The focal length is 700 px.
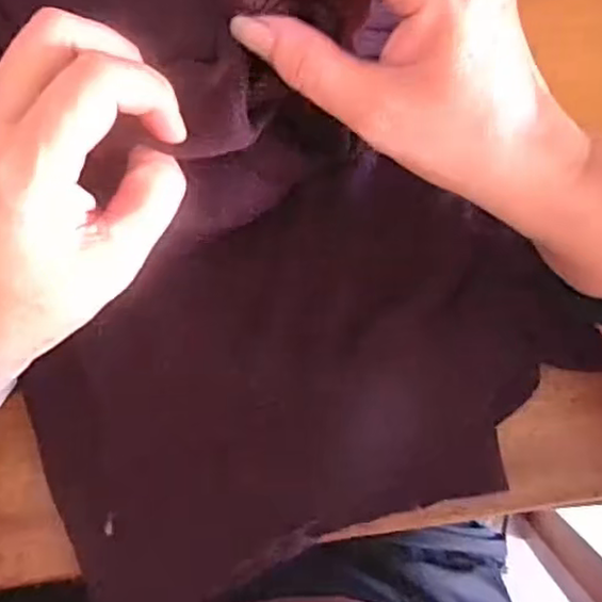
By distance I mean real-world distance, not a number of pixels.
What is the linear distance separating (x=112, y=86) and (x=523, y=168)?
132 millimetres

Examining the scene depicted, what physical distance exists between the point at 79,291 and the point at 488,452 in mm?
197

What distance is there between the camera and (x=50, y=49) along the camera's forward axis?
0.200m

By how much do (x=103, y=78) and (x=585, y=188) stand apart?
0.157 m

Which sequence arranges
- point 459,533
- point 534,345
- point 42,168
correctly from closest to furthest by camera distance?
point 42,168 < point 534,345 < point 459,533

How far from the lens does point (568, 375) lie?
1.096 ft

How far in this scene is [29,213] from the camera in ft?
0.669

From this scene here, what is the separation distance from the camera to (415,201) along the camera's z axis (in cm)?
32.9

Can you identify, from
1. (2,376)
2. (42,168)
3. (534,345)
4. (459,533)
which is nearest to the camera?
(42,168)

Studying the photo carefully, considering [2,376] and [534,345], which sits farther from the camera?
[534,345]

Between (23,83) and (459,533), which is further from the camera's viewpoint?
(459,533)

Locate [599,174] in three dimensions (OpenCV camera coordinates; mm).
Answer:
(98, -44, 234)

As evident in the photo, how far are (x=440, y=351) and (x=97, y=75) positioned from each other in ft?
0.677

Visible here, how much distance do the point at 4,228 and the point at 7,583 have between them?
168 millimetres

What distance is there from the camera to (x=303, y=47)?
0.716 ft

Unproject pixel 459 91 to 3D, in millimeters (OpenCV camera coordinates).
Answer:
(48, -66, 210)

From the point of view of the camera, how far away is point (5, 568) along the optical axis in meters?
0.301

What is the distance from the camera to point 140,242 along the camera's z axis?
235 mm

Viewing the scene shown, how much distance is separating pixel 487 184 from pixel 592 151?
4.1 centimetres

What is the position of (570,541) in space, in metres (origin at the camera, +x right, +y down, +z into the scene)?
(0.317, 0.274, 0.899)

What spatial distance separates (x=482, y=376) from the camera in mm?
332

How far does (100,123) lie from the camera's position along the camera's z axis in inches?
8.02
